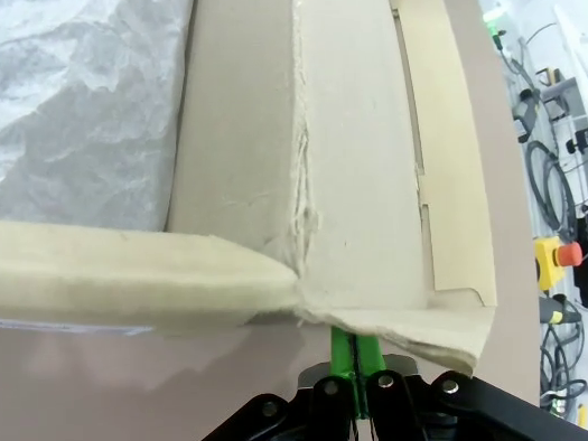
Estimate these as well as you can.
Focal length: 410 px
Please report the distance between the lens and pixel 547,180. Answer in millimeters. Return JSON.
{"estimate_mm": 725}
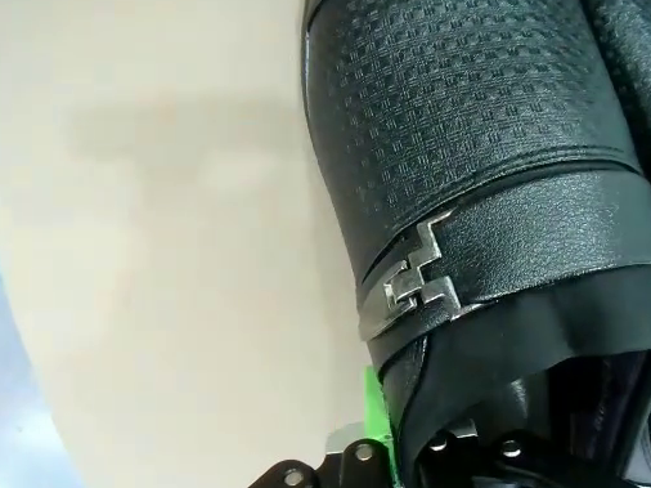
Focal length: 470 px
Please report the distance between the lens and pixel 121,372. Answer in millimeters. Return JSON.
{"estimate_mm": 173}
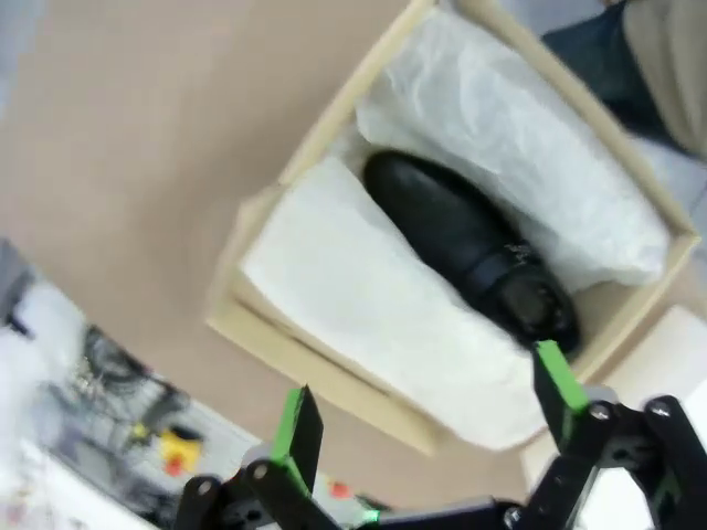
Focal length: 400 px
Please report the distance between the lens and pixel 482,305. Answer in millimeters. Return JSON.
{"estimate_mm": 339}
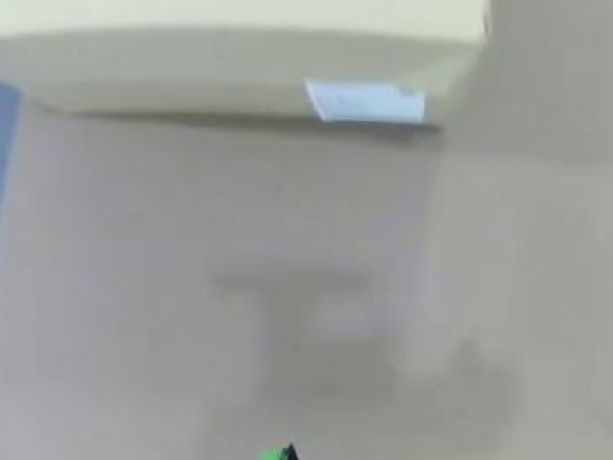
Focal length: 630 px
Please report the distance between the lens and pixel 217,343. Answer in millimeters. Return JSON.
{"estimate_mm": 325}
